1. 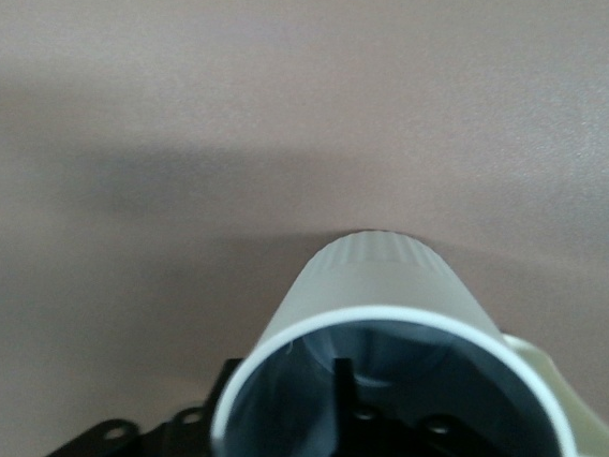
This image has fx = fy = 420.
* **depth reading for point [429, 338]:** 17.2 cm
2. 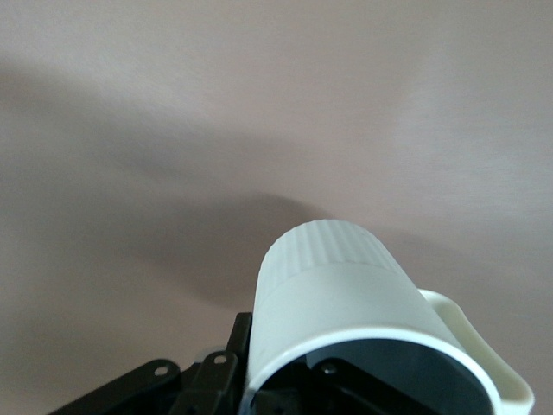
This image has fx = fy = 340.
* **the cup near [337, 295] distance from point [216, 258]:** 17.6 cm
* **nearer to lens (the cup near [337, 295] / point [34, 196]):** the cup near [337, 295]
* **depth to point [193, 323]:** 27.9 cm
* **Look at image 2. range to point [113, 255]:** 27.9 cm
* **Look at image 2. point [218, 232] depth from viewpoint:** 26.2 cm
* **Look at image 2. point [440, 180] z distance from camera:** 23.8 cm
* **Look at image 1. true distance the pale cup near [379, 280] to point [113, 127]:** 15.4 cm
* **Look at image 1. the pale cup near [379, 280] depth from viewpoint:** 11.0 cm
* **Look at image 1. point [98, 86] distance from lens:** 19.6 cm
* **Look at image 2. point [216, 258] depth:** 26.5 cm
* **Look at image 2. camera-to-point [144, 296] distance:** 28.1 cm
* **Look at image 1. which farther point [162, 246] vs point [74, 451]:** point [162, 246]
